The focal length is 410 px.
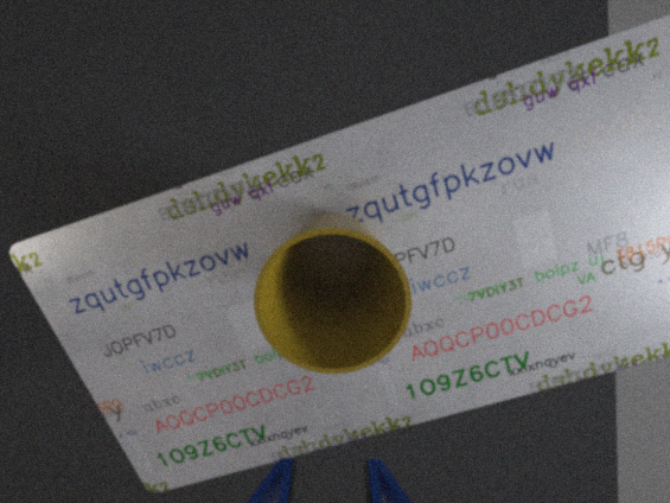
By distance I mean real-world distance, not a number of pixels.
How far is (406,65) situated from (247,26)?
101 millimetres

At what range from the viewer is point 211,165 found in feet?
0.902

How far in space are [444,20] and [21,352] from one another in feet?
1.270

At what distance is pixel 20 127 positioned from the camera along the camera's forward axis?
0.270 metres

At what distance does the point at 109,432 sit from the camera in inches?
13.34

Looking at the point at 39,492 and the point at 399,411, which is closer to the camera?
the point at 399,411

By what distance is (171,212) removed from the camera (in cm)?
28.4

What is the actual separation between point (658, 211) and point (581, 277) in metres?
0.065

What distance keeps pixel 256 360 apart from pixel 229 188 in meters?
0.134

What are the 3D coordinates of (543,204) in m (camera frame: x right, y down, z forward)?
(0.143, -0.032, 0.278)

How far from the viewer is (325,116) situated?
0.265 meters

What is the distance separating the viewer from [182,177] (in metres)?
0.278

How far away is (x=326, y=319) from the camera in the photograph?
0.252 meters

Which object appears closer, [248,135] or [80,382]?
[248,135]

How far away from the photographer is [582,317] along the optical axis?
0.990 feet

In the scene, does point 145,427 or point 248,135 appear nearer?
point 248,135

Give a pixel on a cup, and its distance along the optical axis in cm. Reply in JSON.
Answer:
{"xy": [332, 297], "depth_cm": 27.8}

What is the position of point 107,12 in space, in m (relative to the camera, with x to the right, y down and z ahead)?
(-0.139, -0.146, 0.250)
